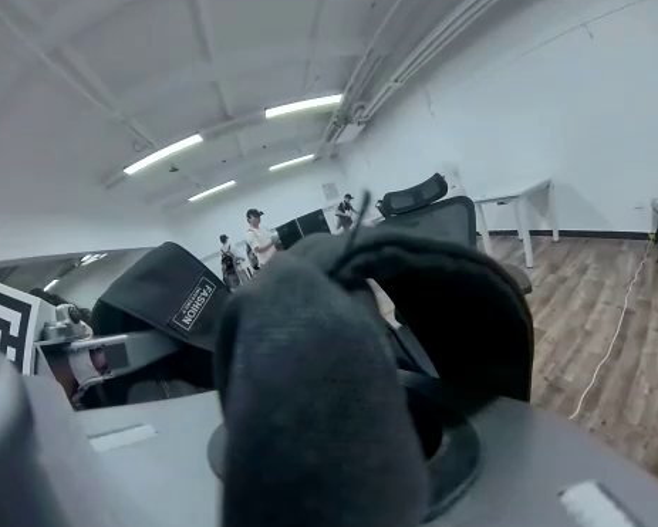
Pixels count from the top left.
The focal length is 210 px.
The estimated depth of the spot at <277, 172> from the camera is 5.6 meters.
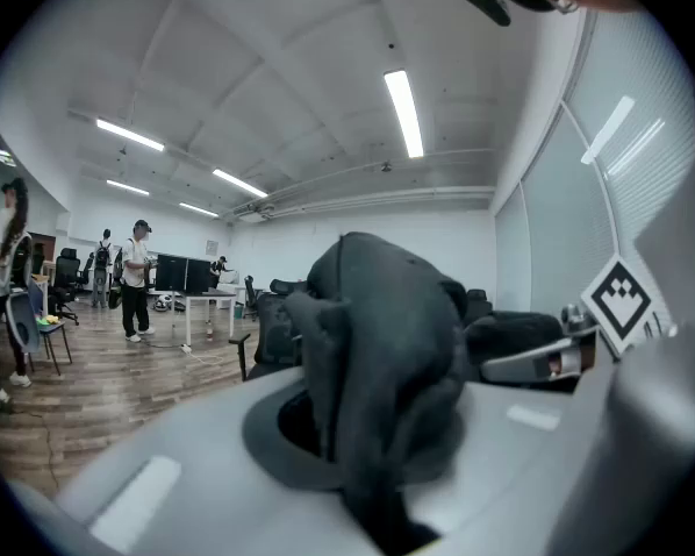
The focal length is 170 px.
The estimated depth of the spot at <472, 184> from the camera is 2.6 meters.
